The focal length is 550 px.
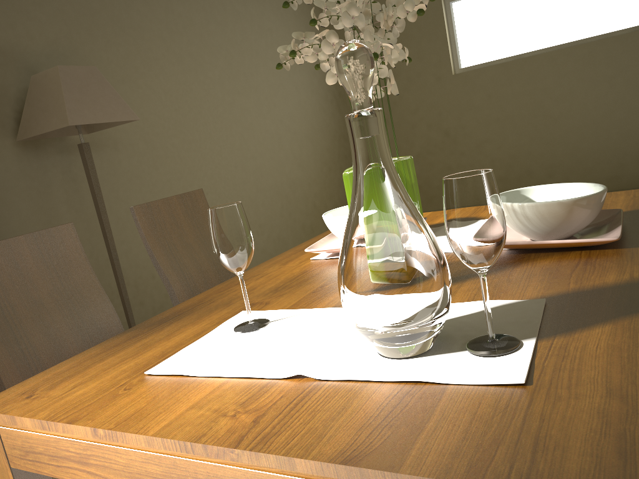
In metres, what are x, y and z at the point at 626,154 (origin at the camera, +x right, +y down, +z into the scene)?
(3.13, -0.87, 5.64)

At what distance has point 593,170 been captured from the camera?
5819mm

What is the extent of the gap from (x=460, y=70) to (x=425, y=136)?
0.84 m

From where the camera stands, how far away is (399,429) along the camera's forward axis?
590mm

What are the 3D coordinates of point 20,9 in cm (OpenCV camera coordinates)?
(-181, -139, 335)

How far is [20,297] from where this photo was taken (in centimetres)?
139

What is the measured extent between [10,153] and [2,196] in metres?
0.26

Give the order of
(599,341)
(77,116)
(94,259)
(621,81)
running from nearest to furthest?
1. (599,341)
2. (77,116)
3. (94,259)
4. (621,81)

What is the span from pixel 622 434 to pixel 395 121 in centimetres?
647

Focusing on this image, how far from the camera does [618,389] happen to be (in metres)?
0.58

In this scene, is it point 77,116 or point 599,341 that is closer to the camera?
point 599,341

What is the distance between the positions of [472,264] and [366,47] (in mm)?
307

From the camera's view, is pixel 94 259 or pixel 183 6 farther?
pixel 183 6

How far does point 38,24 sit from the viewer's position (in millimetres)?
3442

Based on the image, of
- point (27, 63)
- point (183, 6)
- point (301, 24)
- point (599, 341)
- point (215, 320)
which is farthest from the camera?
point (301, 24)

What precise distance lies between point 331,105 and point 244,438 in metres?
6.25

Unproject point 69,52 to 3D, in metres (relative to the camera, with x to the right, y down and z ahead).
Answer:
(-1.63, -1.23, 3.62)

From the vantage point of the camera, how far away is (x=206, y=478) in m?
0.66

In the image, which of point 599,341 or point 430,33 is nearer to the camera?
point 599,341

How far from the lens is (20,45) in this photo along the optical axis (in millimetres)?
3332

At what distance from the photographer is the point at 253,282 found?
1.40 metres

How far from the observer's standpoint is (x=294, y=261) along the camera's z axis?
1561 mm

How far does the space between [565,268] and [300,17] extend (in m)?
5.77
